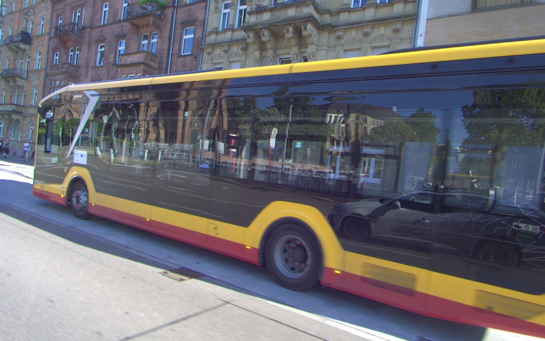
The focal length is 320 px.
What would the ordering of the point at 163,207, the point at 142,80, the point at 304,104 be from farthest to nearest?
the point at 142,80, the point at 163,207, the point at 304,104

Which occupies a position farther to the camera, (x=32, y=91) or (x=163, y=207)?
(x=32, y=91)

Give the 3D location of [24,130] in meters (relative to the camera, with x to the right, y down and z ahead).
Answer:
(-26.61, -4.13, 35.87)

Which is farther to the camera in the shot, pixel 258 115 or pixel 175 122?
pixel 175 122

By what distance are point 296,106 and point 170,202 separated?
9.78 ft

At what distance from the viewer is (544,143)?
4633mm

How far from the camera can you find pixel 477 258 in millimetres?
3324

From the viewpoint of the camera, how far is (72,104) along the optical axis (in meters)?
8.11

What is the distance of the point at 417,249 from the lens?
3.61 metres

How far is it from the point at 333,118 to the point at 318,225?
1431 mm

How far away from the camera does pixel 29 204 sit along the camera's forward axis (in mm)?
9249

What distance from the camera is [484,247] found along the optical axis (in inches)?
128

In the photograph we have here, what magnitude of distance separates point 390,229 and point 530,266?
135 centimetres

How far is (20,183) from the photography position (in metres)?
13.5

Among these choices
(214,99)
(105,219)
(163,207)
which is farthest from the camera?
(105,219)

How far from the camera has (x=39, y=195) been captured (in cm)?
903

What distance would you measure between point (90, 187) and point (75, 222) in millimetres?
852

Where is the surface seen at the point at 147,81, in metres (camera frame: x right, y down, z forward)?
(-2.49, -1.69, 6.61)

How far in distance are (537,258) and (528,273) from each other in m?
0.16

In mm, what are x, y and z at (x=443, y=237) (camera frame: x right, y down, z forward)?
(1887, 708, 3500)

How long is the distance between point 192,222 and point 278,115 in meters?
2.34

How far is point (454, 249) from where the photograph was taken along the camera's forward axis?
133 inches

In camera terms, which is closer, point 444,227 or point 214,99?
point 444,227
